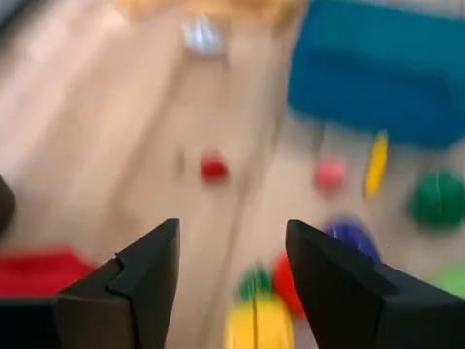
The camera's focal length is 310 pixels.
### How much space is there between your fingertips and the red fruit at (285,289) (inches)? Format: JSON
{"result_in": 6.2}

